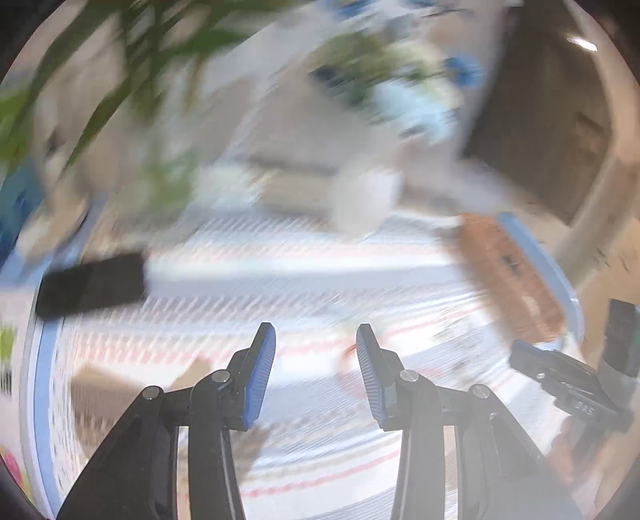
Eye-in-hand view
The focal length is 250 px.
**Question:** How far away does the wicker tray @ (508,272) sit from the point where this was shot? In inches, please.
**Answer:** About 11.8 inches

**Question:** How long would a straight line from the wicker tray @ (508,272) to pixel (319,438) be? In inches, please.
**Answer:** About 13.8 inches

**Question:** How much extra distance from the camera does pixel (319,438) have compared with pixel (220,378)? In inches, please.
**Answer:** About 3.7 inches

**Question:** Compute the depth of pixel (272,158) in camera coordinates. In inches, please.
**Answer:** About 14.2 inches

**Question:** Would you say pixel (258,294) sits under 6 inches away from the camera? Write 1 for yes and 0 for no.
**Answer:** 0

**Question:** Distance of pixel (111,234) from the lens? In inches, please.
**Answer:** About 9.5 inches

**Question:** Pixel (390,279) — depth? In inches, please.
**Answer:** About 12.5 inches

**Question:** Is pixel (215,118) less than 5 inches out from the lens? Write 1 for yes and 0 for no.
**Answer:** 0

